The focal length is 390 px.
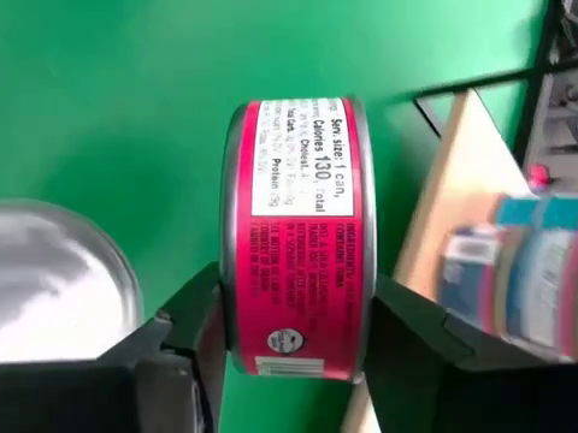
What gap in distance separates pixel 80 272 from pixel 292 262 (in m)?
0.098

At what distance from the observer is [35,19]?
150mm

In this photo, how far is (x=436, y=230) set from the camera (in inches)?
11.46

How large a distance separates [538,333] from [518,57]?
406 mm

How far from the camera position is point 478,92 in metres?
0.440

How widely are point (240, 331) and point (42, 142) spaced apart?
12.6 centimetres

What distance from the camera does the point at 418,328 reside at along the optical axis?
0.234 ft

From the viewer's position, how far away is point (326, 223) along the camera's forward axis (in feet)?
0.283

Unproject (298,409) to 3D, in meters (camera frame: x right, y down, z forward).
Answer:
(0.006, 0.135, 0.274)

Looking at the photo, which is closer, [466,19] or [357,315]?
[357,315]

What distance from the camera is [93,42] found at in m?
0.166

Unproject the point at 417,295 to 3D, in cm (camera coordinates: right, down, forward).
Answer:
(2.7, 1.7, 8.7)

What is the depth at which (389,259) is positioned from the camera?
34.3cm

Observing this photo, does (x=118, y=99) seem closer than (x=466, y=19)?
Yes

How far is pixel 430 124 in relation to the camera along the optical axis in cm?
37.4

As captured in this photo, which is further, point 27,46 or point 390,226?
point 390,226

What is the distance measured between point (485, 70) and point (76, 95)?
17.18 inches
